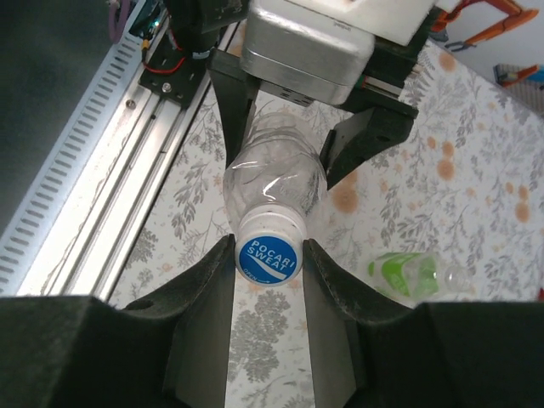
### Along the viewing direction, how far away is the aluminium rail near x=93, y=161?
41.1 cm

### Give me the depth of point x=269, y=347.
45.3 cm

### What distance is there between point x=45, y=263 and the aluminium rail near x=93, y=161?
13.2 cm

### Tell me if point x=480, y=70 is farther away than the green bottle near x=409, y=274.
yes

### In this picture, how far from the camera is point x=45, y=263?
38.0 cm

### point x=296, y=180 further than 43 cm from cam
no

